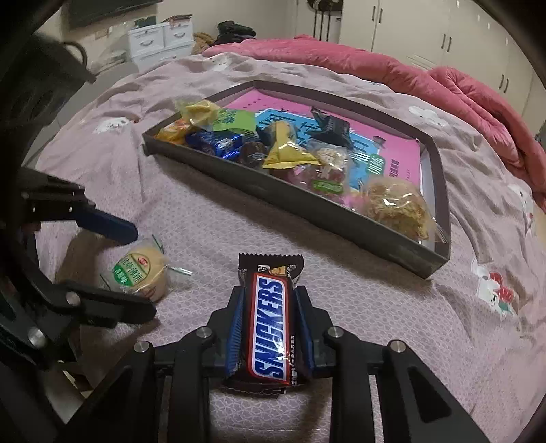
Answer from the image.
Input: Depth reading at the surface at [149, 305], in cm? A rough figure will do.
Output: 9 cm
Input: Measure how much further back the surface at [213, 91] is relative to the surface at [147, 299]. (in cm) A rough figure will do.
Output: 19 cm
Input: For the log: distance between the surface at [188, 210] and the surface at [213, 91], in cm? A rough figure will do.
Output: 26 cm
Input: What's the camera's distance to the surface at [104, 205], in cm? A rough figure will do.
Output: 16 cm
Input: Tell me the distance between the surface at [264, 395] and the surface at [147, 299]. (in cm) A rough figure will do.
Output: 8 cm
Input: For the surface at [188, 210] and the surface at [264, 395], how much farther from the camera is the first, in cm? A rough figure will do.
Output: 7 cm
Input: In this picture, how far from the camera is the surface at [221, 126], in cm? A rough figure will do.
Output: 17 cm
